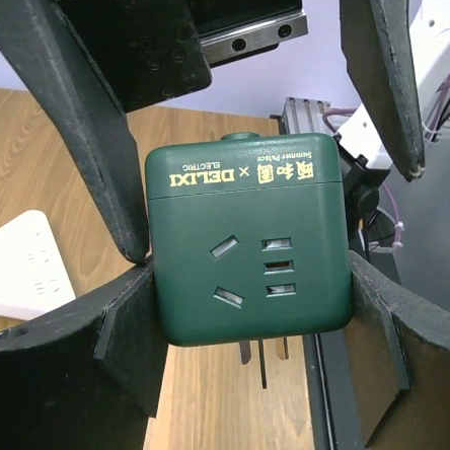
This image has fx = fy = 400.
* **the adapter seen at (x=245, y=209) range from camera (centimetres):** 10.9
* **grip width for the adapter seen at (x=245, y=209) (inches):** 2.1
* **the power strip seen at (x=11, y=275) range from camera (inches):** 16.1
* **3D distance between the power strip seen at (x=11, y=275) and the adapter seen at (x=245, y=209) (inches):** 15.9
